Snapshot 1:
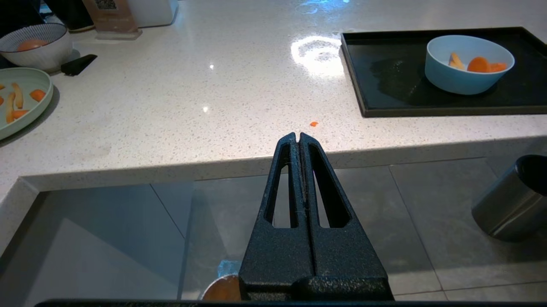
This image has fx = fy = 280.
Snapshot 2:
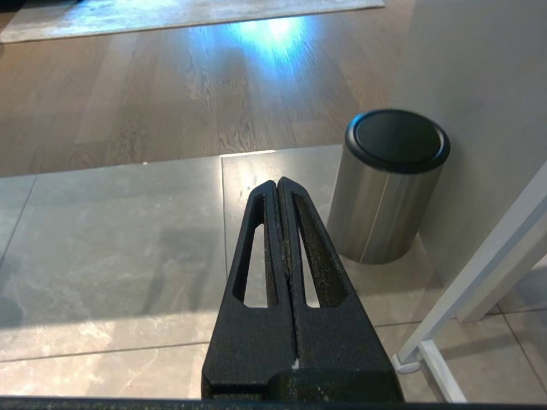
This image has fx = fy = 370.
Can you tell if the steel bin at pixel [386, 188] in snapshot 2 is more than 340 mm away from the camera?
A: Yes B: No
A
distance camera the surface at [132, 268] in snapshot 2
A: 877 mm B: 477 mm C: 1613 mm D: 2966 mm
A
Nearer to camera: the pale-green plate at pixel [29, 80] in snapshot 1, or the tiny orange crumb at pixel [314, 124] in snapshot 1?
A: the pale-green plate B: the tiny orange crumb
B
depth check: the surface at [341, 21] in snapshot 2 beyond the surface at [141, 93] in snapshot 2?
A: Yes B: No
A
